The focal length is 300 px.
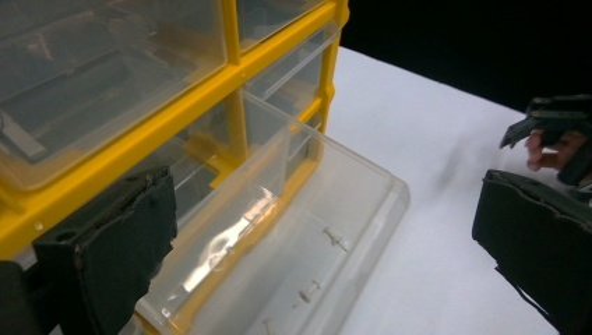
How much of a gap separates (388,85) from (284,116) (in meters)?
0.43

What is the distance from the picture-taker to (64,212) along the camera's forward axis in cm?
12.0

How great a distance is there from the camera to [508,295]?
0.32m

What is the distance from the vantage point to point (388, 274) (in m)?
0.33

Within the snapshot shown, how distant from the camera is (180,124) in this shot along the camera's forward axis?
15.6 cm

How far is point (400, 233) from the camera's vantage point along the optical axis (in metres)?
0.36

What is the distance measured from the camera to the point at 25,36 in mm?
93

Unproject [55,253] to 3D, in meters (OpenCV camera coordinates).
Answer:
(-0.043, 0.015, 0.054)

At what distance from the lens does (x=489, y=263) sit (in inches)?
13.42

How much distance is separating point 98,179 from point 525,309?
0.40m

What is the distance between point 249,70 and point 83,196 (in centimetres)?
11.0

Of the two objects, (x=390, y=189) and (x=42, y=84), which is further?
(x=390, y=189)

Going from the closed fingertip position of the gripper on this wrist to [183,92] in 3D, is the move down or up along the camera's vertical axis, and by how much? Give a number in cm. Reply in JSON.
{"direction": "up", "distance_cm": 4.6}

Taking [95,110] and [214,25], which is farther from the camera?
[214,25]

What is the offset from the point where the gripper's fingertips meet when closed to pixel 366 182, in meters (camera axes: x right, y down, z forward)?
(0.029, 0.000, 0.055)

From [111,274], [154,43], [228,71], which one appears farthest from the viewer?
[228,71]

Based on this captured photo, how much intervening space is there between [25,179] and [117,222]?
7.6 centimetres

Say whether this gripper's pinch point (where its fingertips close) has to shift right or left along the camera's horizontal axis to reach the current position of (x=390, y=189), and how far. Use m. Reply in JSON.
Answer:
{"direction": "right", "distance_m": 0.038}

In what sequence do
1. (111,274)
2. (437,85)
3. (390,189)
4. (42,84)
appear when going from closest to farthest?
(111,274)
(42,84)
(390,189)
(437,85)

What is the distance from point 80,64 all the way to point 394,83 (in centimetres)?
53.0

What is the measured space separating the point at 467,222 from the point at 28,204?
411mm

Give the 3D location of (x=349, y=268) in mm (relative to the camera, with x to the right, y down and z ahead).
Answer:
(23, 43, 128)

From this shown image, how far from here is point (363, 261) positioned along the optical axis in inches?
5.15

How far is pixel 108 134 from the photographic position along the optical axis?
13.0 cm

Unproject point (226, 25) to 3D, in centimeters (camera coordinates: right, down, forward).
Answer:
(-3.6, -7.5, 15.8)

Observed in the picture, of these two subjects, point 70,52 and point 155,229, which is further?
point 70,52

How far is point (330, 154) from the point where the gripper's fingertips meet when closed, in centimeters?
6.2
